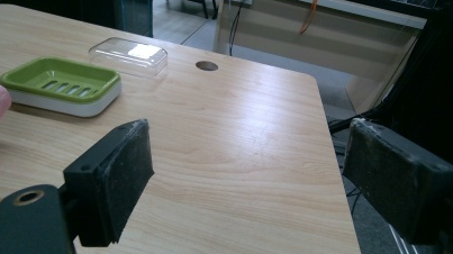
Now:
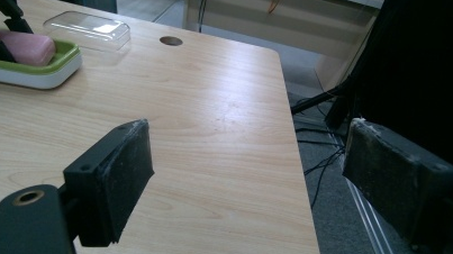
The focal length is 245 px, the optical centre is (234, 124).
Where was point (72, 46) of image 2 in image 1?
[113, 74]
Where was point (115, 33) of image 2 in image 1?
[153, 59]
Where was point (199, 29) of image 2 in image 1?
[230, 49]
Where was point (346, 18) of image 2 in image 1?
[383, 39]
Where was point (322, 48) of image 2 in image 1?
[355, 69]
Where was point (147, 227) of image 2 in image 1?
out of view
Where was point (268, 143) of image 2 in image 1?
[310, 183]
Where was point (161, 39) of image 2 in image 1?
[197, 64]
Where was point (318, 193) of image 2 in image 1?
hidden
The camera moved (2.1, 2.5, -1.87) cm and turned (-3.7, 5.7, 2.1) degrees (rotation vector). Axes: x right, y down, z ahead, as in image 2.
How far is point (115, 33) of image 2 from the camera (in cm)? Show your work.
In image 1: (153, 59)
Lens distortion: small
Without the rotation = (153, 59) rotated by (3.7, -5.7, -2.1) degrees = (120, 42)
Disparity in y = 42 - 33 = 9 px, too small to triangulate
Depth ≈ 45.4 cm
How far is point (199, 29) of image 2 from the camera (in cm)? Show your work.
In image 1: (230, 49)
Lens distortion: small
Without the rotation = (230, 49) rotated by (3.7, -5.7, -2.1) degrees = (202, 31)
Disparity in x = 202 - 199 = 3 px, too small to triangulate
Depth ≈ 160.3 cm
